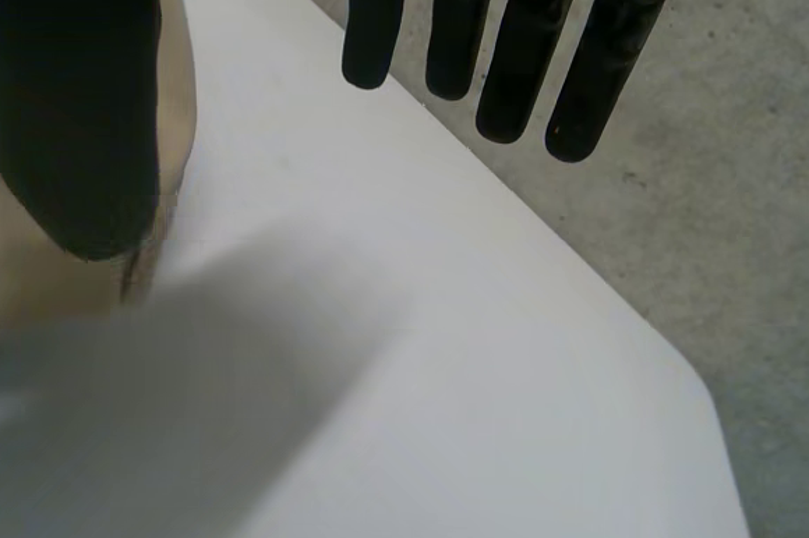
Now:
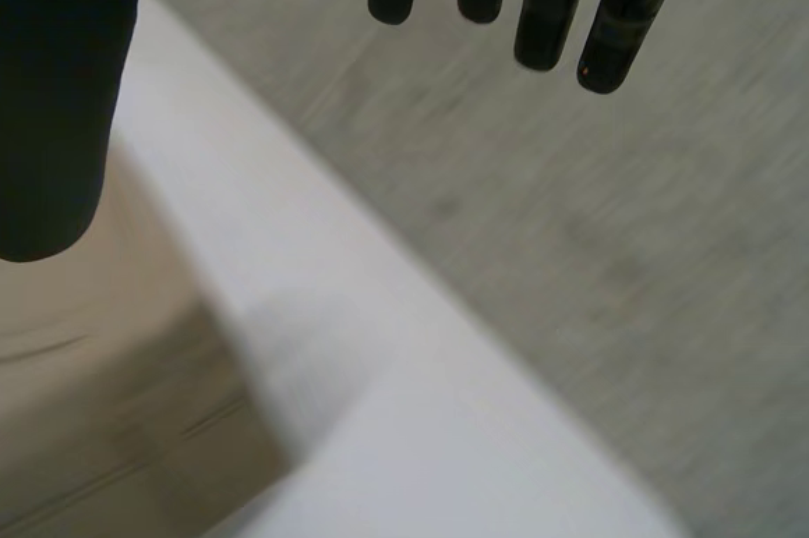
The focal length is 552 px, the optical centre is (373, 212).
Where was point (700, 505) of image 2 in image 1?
[720, 350]
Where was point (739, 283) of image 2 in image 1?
[773, 137]
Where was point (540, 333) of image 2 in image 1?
[572, 197]
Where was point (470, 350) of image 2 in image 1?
[505, 211]
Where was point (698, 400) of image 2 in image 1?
[724, 253]
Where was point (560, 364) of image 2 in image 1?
[591, 225]
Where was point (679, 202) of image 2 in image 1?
[716, 58]
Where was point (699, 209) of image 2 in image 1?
[736, 64]
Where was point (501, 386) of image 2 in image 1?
[535, 243]
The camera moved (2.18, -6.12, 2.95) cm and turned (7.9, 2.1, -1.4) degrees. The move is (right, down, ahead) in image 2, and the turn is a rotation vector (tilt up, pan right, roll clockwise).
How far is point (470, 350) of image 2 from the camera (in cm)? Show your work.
In image 1: (505, 211)
Lens distortion: small
Corrected for the turn = (505, 211) rotated by (-7.9, -2.1, 1.4) degrees = (484, 290)
Disparity in y = 290 − 350 = -60 px
Pixels from centre = 290 − 212 = 78 px
Depth = (focal length × move down − pixels from centre × move ahead) ÷ disparity = (552 × (-6.12) − 78 × 2.95) ÷ (-60) = (-3378.24 − 230.1) ÷ (-60) = -3608.34 ÷ (-60) = 60.1 cm
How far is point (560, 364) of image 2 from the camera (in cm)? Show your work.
In image 1: (591, 225)
Lens distortion: small
Corrected for the turn = (591, 225) rotated by (-7.9, -2.1, 1.4) degrees = (569, 306)
Disparity in y = 306 − 364 = -58 px
Pixels from centre = 306 − 212 = 94 px
Depth = (focal length × move down − pixels from centre × move ahead) ÷ disparity = (552 × (-6.12) − 94 × 2.95) ÷ (-58) = (-3378.24 − 277.3) ÷ (-58) = -3655.54 ÷ (-58) = 63.0 cm
